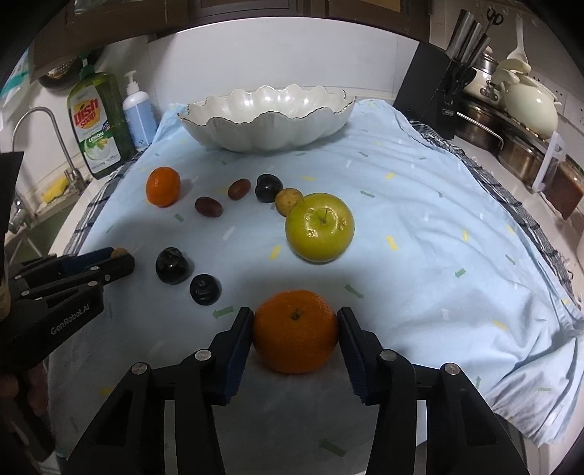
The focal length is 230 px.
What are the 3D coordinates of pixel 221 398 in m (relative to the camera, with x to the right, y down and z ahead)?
(-0.025, 0.050, 0.061)

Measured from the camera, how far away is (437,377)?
0.209ft

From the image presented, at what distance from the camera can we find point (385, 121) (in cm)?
40.0

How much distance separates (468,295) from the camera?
5.46 inches

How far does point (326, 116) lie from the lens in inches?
9.24

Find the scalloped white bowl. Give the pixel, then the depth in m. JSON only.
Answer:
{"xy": [266, 120], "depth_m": 0.216}

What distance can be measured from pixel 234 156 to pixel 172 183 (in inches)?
4.27

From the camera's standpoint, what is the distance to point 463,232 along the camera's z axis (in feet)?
0.602

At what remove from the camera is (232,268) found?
16.4cm

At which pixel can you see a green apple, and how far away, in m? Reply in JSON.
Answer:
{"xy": [319, 227], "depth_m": 0.140}

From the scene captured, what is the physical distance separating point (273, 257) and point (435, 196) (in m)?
0.199

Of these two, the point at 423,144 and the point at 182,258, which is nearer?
the point at 182,258

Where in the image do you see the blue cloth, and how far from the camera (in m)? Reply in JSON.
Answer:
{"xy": [420, 234], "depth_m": 0.183}

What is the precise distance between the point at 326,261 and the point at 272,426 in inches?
4.36

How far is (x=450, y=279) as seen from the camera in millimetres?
150

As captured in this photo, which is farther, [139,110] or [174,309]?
[139,110]

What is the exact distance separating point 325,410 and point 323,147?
0.311m

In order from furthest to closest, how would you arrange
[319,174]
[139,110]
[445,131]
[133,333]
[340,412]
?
[445,131] > [139,110] > [319,174] > [133,333] > [340,412]

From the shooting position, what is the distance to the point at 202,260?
17.0cm

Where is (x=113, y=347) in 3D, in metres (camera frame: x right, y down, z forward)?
(-0.133, 0.070, 0.113)
